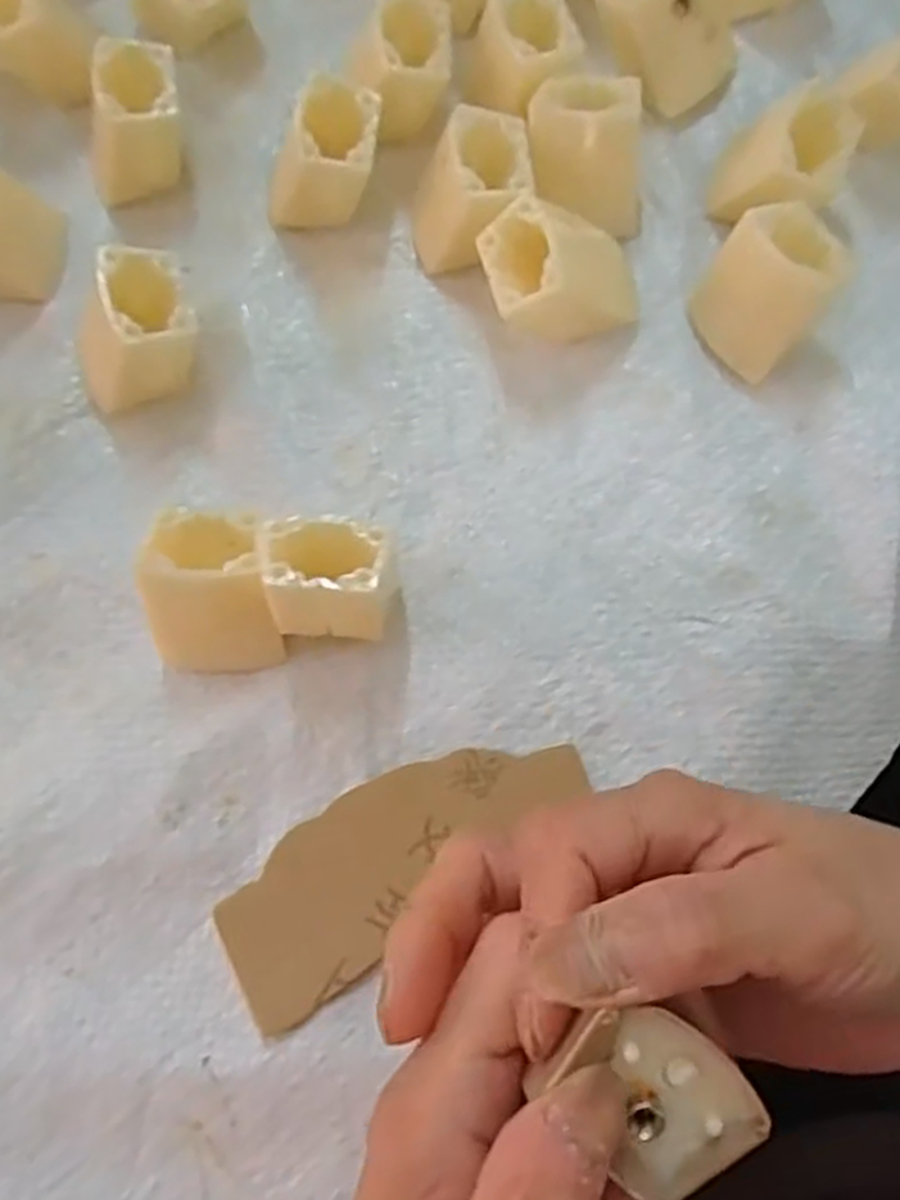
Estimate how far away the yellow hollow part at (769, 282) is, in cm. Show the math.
Endpoints: (818, 216), (713, 357)
Real span ≈ 5.7 cm
Apparent span = √((818 - 713)² + (357 - 216)²) = 176 px
Focal length ≈ 960 px
Depth = focal length × real span / apparent span = 960 × 5.7 / 176 = 31.1 cm
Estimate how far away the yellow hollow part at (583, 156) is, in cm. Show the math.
Endpoints: (618, 76), (619, 240)
Real span ≈ 5.6 cm
Apparent span = √((619 - 618)² + (240 - 76)²) = 164 px
Depth = focal length × real span / apparent span = 960 × 5.6 / 164 = 32.8 cm
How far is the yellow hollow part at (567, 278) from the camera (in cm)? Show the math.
Endpoints: (482, 268), (630, 268)
Real span ≈ 4.8 cm
Apparent span = 630 - 482 = 148 px
Depth = focal length × real span / apparent span = 960 × 4.8 / 148 = 31.1 cm
